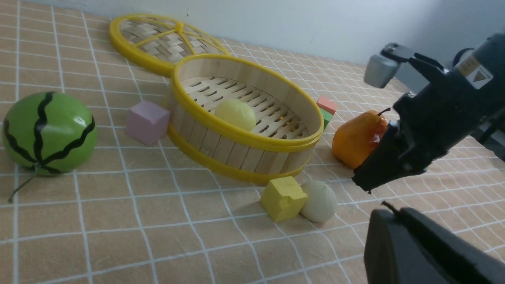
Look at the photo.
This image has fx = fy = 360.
proximity winner the pear vs the basket	basket
the yellow cube z-depth (millimeters)	389
the watermelon z-depth (millimeters)	297
required jaw opening for the yellow cube (millimeters)	49
the white bun camera depth (millimeters)	400
